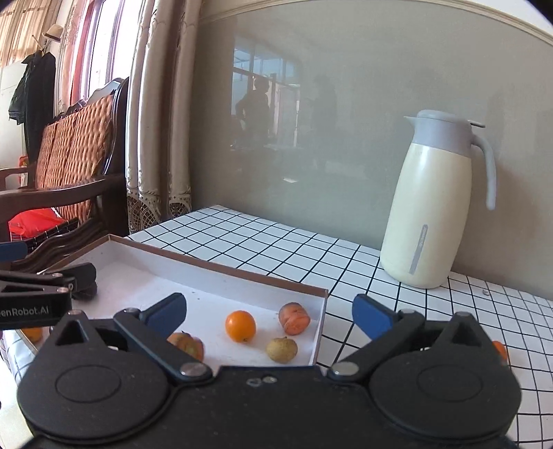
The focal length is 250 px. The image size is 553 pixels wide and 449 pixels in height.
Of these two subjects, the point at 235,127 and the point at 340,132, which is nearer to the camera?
the point at 340,132

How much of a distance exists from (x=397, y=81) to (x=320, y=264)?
382 mm

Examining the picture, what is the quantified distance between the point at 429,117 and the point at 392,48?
0.208 metres

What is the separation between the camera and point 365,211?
50.2 cm

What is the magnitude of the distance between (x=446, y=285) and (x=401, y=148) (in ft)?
0.877

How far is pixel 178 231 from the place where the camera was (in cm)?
49.9

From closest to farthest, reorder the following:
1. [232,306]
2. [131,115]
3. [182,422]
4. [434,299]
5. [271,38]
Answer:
[182,422] < [232,306] < [434,299] < [271,38] < [131,115]

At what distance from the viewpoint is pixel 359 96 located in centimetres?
43.6

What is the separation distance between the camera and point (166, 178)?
25.56 inches

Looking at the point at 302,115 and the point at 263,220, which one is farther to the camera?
the point at 263,220

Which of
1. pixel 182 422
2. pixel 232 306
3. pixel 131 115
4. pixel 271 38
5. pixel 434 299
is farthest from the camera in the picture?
pixel 131 115

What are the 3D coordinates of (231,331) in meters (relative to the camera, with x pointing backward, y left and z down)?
(-0.241, 0.039, 0.096)

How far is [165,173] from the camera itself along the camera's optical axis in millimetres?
643

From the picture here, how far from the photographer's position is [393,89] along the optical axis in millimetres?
397

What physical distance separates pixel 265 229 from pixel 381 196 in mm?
250

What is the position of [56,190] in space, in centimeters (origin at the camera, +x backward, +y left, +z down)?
(-49.6, 56.5, -11.9)

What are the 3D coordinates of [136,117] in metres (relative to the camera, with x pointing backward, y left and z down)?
(-0.565, 0.354, -0.310)

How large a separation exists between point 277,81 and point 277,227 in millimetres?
334

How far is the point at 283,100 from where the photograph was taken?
0.521 metres

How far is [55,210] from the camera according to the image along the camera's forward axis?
92.3cm

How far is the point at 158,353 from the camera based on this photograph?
0.061 metres

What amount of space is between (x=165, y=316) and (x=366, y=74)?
1.732ft

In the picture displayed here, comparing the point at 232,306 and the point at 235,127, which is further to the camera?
the point at 235,127
